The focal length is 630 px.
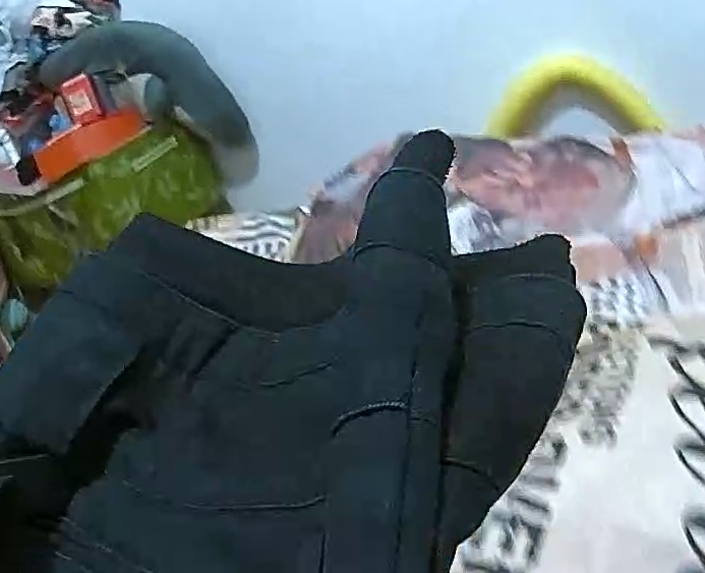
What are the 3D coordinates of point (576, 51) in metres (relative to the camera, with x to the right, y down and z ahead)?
(0.484, -0.539, 1.269)

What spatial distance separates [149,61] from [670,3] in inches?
48.05

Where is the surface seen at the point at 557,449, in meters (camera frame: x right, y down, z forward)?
(0.126, 0.096, 0.359)

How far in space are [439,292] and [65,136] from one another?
1.434m

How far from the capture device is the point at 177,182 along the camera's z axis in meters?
1.628

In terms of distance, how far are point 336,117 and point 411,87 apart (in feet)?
0.731

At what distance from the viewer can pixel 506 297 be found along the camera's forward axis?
0.168 metres

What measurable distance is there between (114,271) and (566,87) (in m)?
1.292

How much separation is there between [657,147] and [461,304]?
57.6cm

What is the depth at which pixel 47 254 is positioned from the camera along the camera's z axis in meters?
1.597

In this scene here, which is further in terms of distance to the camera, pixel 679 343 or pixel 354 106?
pixel 354 106

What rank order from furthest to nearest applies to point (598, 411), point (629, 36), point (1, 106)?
point (1, 106) → point (629, 36) → point (598, 411)

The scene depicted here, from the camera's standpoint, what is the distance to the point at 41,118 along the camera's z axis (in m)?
1.564

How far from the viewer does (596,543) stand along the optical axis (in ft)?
0.979

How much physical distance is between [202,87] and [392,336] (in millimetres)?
1553

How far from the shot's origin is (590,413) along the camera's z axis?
0.377 m

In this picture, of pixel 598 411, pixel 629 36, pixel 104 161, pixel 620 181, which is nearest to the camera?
pixel 598 411

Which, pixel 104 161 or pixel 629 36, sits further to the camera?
pixel 104 161

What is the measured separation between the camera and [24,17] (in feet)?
5.062

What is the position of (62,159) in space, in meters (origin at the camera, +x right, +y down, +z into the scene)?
(-0.692, -0.331, 1.391)

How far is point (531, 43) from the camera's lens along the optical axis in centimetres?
129.8

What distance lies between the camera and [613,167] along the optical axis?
639 mm
